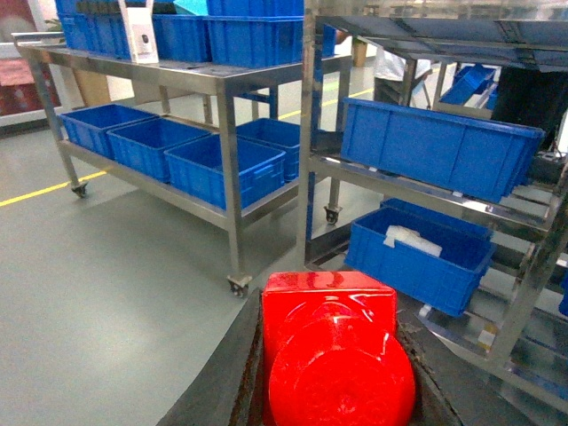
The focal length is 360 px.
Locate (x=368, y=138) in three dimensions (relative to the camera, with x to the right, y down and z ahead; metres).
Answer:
(0.227, -0.238, 1.007)

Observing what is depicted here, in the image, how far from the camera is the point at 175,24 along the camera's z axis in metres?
1.452

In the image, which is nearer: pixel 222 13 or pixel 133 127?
pixel 222 13

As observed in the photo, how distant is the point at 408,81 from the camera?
1.459 metres

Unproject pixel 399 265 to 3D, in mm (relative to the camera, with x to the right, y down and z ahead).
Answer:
(365, 144, 1168)

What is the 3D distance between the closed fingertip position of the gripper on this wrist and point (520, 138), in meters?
0.865

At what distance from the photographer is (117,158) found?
1799mm

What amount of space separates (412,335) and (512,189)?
3.076 ft

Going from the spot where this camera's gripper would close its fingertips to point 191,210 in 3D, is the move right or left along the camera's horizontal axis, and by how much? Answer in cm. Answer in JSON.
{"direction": "left", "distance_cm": 41.1}

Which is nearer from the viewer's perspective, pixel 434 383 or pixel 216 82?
pixel 434 383

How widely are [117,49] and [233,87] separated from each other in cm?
84.1

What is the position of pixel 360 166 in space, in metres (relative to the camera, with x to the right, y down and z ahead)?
(0.211, -0.162, 1.038)

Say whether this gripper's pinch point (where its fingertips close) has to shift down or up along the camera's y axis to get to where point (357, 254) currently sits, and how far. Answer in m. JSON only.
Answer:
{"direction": "down", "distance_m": 0.092}

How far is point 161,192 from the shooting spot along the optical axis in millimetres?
1570

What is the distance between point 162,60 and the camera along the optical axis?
1.525 meters

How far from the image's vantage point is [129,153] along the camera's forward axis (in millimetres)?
1702

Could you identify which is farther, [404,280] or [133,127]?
[133,127]

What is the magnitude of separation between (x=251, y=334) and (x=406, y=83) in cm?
158.1

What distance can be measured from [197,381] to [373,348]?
3.4 cm

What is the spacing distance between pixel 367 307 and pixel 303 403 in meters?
0.026

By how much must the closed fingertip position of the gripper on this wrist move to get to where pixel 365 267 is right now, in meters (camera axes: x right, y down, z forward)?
(0.261, 0.138, 1.155)

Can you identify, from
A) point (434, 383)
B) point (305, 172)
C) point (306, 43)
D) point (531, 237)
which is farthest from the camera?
point (305, 172)

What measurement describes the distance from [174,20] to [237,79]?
593 millimetres

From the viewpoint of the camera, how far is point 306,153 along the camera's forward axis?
1.077 meters

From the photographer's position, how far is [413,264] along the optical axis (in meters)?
1.135

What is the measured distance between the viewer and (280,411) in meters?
0.068

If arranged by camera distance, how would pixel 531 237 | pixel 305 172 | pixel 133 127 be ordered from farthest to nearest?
pixel 133 127 > pixel 305 172 > pixel 531 237
